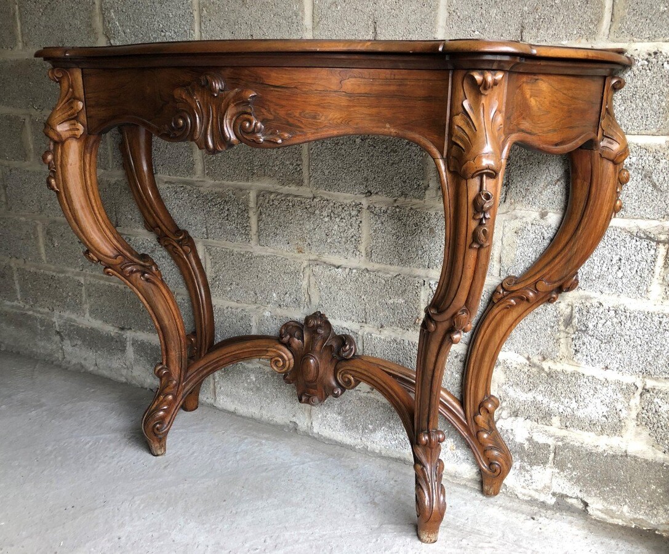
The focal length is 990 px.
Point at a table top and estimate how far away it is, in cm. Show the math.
Pixel: (340, 47)
Opposite edges: (39, 51), (629, 59)
Size in the image = √((629 − 39)² + (59 − 51)²) = 590 px
Real size ≈ 93.8 cm
Distance from the camera = focal length × real size / size in the image = 990 × 93.8 / 590 = 157.4 cm
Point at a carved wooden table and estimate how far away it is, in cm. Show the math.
Pixel: (340, 104)
Opposite edges: (44, 156), (601, 237)
Size in the image = √((601 − 44)² + (237 − 156)²) = 563 px
Real size ≈ 99.0 cm
Distance from the camera = focal length × real size / size in the image = 990 × 99.0 / 563 = 174.1 cm
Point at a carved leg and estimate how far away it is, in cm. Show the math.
Pixel: (456, 268)
Opposite edges: (420, 539), (487, 71)
Size in the image = √((487 − 420)² + (539 − 71)²) = 473 px
Real size ≈ 76.6 cm
Distance from the camera = focal length × real size / size in the image = 990 × 76.6 / 473 = 160.3 cm
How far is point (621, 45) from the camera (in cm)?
176.4
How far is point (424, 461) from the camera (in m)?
1.881
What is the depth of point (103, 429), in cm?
234.4
